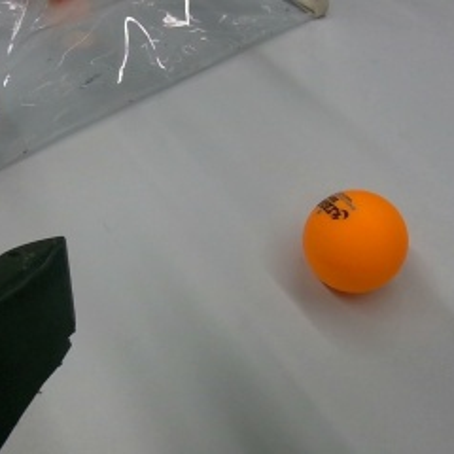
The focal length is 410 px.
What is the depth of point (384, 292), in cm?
17.1
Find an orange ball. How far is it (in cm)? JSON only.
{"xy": [354, 231], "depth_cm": 14.4}
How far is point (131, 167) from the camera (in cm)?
21.1
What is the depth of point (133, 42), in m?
0.269
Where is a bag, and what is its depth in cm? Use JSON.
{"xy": [12, 70], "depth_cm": 25.4}
